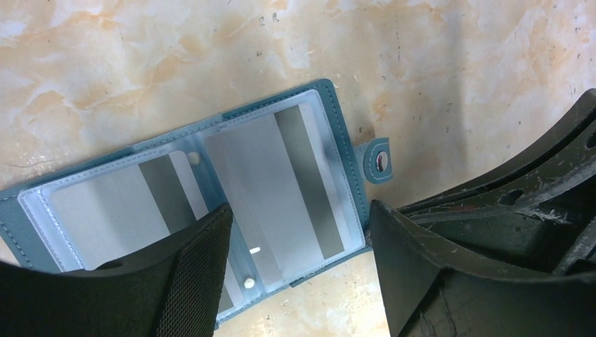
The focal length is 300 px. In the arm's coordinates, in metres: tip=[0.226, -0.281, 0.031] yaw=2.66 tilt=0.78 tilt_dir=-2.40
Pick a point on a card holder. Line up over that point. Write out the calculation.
Card holder: at (263, 158)
Spot straight below the gripper: (295, 201)
Offset right in the image ≈ -0.017 m
Offset up in the image ≈ 0.024 m
Image right, in the arm's axes = (cos(yaw), sin(yaw)) = (cos(2.66), sin(2.66)) = (-0.886, 0.463)
Image up, in the arm's axes = (-sin(yaw), cos(yaw)) = (-0.463, -0.886)
Move = offset right · image right + offset up · image up = -0.017 · (-0.886, 0.463) + 0.024 · (-0.463, -0.886) = (0.004, -0.029) m
Goal = tip + move = (0.226, -0.281) + (0.004, -0.029) = (0.230, -0.310) m
Distance to move = √(0.004² + (-0.029)²) = 0.029 m
Lined up before the move (within 0.02 m)? 0.029 ≥ 0.02, so no
